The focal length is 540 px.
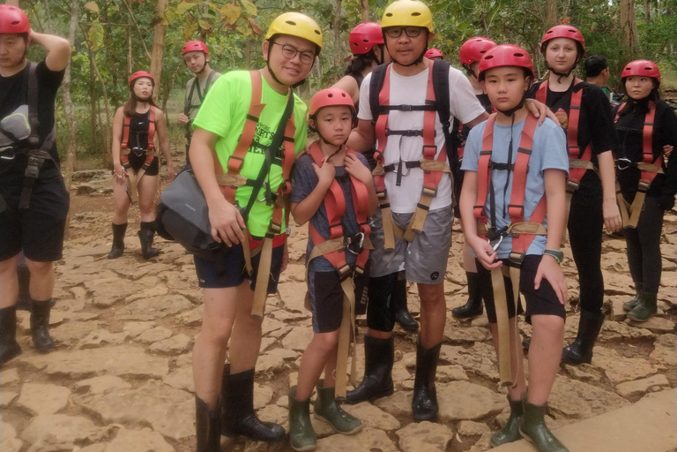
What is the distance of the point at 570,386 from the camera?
387cm

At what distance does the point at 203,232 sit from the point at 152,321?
9.39 feet

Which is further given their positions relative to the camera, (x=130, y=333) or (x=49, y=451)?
(x=130, y=333)

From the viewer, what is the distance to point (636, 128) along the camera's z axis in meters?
4.90

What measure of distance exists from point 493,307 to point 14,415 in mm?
3192

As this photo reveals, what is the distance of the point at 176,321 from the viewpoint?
5.13 m

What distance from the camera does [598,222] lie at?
3.84 metres

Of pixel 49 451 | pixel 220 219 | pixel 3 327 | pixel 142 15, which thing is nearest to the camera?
pixel 220 219

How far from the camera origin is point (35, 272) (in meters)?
4.25

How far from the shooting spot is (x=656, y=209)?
4.83 meters

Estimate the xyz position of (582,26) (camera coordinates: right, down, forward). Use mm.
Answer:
(6596, -5379, 14695)

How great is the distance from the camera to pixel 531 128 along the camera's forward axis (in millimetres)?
2879

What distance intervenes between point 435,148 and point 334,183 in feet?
2.18

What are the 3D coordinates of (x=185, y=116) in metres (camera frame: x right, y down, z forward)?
(-2.10, -1.51, 7.45)

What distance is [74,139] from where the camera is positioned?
7.78 metres

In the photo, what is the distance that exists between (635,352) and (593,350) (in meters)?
0.37

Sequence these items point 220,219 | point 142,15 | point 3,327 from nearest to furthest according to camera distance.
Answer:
point 220,219, point 3,327, point 142,15

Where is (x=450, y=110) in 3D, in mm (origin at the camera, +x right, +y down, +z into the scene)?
(672, -688, 3248)

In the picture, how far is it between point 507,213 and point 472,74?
6.85ft

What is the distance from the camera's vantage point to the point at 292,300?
559 centimetres

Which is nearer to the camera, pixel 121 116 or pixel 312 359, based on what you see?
pixel 312 359

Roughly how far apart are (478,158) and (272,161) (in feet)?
3.78
